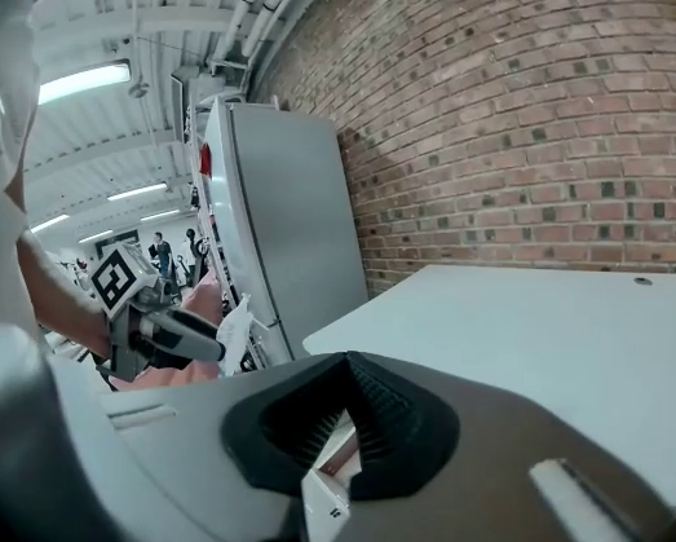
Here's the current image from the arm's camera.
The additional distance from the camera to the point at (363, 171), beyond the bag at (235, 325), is 647 millimeters.
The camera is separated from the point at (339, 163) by 855 millimeters.
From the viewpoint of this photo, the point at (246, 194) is 613 millimeters away.
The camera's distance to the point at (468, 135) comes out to 473 millimeters.
